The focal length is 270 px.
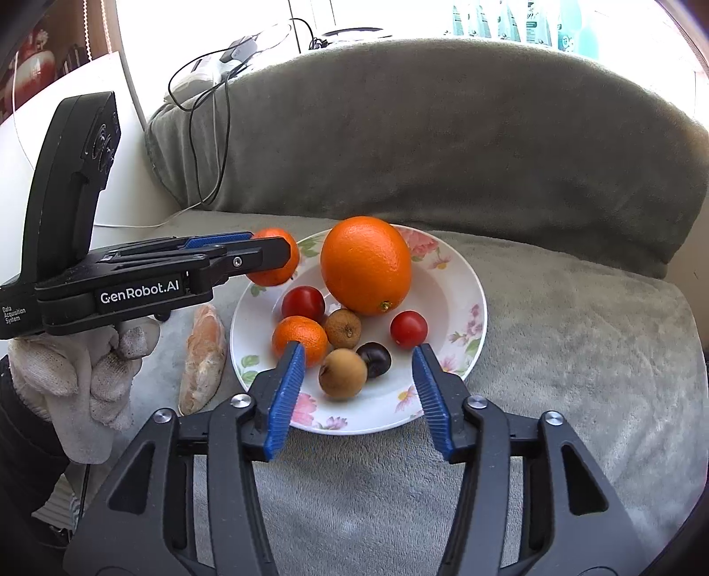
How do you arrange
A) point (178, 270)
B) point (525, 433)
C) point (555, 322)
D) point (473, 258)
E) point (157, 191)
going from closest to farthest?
point (525, 433)
point (178, 270)
point (555, 322)
point (473, 258)
point (157, 191)

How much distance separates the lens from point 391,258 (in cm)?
17.0

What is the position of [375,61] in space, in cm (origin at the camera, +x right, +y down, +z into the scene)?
(1.8, -19.4, 18.6)

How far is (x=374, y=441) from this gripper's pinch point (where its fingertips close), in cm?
6.1

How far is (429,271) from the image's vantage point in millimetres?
207

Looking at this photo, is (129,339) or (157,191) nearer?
(129,339)

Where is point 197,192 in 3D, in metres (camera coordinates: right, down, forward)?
(-0.279, -0.155, 0.409)

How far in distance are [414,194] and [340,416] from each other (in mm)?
228

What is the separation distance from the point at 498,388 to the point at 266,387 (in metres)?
0.141

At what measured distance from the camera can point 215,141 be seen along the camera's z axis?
308 mm

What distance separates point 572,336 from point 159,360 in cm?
36.2

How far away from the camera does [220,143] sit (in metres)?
0.313

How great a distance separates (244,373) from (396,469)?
0.109 meters

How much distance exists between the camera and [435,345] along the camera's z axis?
166mm

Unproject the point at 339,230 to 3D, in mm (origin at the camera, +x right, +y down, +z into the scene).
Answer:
(-11, -34, 188)

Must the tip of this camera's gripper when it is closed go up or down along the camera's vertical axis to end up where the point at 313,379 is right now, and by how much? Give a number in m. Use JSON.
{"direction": "down", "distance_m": 0.028}

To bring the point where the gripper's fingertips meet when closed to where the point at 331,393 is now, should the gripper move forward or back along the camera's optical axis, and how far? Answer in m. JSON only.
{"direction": "forward", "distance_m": 0.023}

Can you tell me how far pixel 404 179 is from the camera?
268mm

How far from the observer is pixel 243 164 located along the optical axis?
32.9cm

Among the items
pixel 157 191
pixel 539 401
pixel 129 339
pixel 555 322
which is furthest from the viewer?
pixel 157 191

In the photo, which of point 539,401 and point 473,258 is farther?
point 473,258

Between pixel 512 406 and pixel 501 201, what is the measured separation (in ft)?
0.630

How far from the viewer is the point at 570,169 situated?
17.7 centimetres

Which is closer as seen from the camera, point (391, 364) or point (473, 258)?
point (391, 364)

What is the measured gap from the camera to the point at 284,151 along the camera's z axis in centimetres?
29.3

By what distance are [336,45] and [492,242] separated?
248 mm

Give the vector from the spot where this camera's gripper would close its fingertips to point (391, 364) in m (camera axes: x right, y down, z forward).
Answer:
(0.022, 0.019, 0.042)
